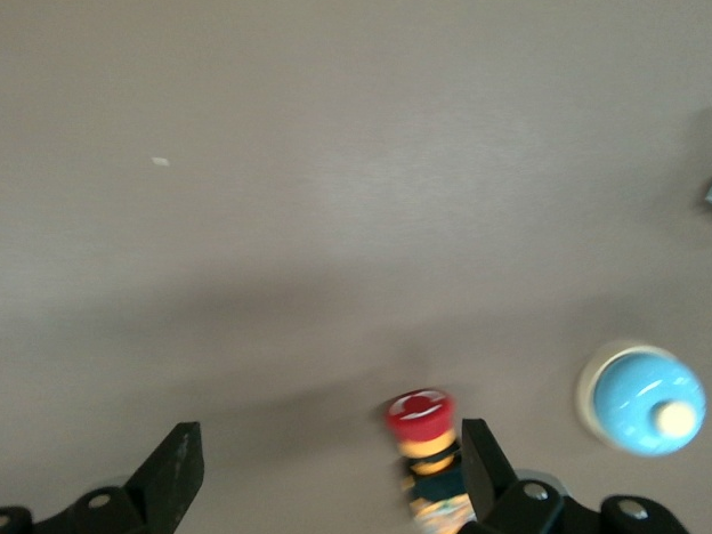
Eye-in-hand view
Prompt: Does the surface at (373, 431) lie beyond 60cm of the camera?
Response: no

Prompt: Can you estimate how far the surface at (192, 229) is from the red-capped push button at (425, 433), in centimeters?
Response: It comes to 17.4cm.

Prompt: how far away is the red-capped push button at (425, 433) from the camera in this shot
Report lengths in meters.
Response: The camera is 0.238m from the red-capped push button at (425, 433).

